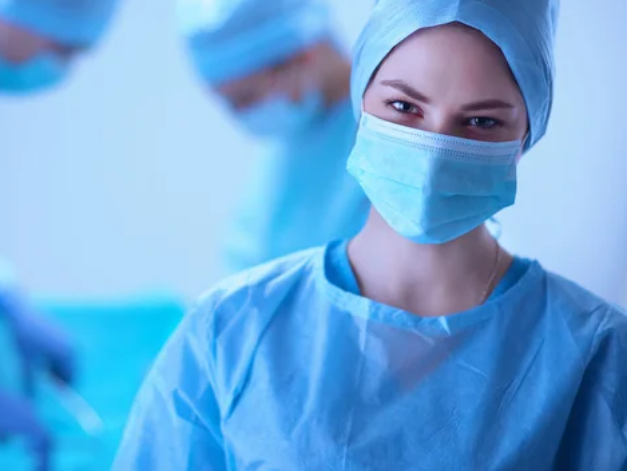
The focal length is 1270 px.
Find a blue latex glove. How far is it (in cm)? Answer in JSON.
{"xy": [38, 341], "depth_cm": 186.2}
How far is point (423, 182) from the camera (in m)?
1.07
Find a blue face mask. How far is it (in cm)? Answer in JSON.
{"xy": [432, 178], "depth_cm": 106.9}
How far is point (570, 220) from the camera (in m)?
1.34
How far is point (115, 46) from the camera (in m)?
2.32
